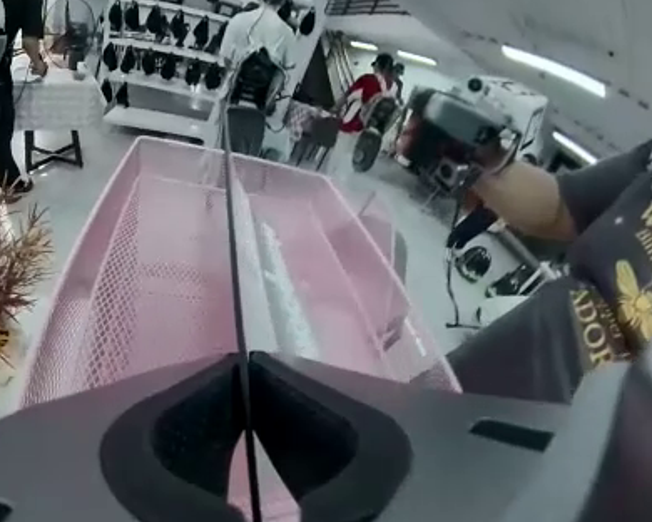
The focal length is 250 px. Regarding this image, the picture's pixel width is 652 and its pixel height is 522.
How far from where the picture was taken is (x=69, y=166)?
4.200 feet

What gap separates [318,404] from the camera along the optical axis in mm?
86

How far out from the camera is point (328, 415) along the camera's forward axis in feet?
0.28

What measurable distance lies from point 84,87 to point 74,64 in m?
0.53

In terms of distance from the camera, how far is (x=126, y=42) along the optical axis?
51.25 inches

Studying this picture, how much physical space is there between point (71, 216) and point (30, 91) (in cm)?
90.0

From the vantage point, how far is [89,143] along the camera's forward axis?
1.59 meters

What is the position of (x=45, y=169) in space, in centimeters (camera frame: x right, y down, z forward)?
(-217.2, -71.1, 110.6)

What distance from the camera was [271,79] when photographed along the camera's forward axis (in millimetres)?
1472

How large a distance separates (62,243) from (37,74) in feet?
3.93

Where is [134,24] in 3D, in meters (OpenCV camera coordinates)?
(-1.556, -2.178, 1.235)

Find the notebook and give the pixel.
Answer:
(236,266)

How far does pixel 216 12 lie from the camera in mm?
1594

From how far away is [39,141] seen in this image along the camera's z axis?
115.5 cm

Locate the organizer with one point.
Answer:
(131, 275)

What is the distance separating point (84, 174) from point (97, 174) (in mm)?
115
